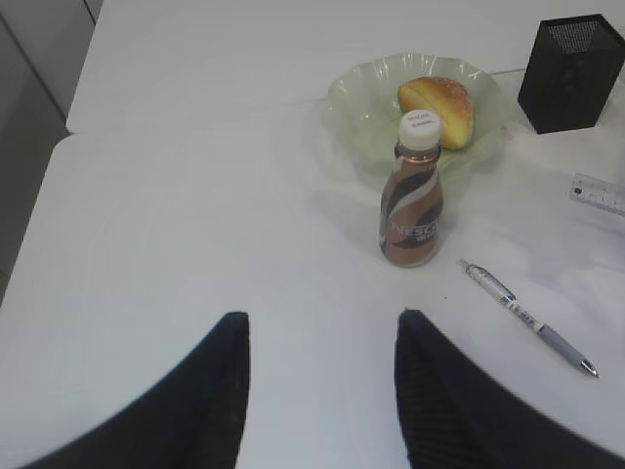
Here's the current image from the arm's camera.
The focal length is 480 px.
[request] Could you tell me whether the coffee bottle at (411, 210) would fit into a gap 10 cm wide? Reply YES or NO.
[reply] YES
[request] Which is the far one, the coffee bottle at (411, 210) or the black pen holder at (577, 69)?
[reply] The black pen holder
[request] I want to know how far the green plate at (361, 117) is from the camera. [centimetres]
[reply] 61.3 cm
[request] Camera-to-bread at (437, 103) range, in centimetres?
[reply] 55.1 cm
